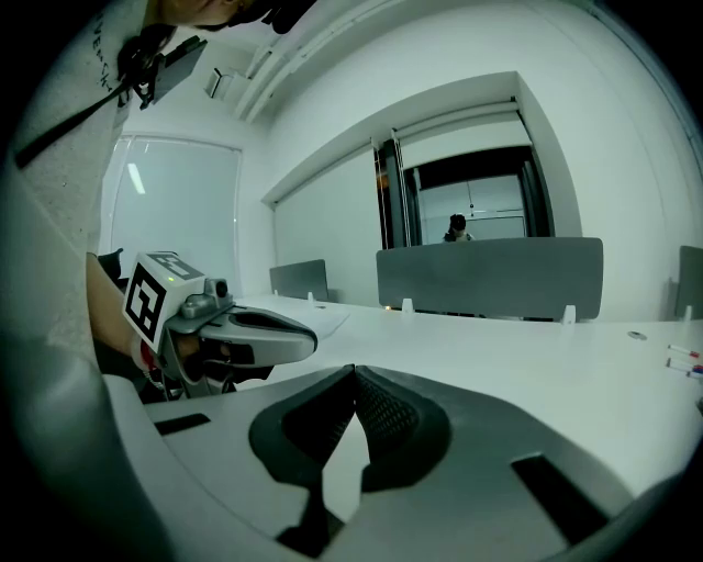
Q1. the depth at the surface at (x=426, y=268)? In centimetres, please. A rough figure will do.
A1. 58 cm

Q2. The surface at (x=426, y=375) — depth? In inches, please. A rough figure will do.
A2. 11 in

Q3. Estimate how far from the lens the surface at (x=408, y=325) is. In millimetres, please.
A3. 526 mm

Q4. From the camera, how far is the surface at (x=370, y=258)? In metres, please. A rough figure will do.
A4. 1.01 m

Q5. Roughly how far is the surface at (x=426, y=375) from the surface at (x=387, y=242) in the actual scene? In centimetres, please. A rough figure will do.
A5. 82 cm

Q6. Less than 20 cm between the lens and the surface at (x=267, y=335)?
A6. Yes

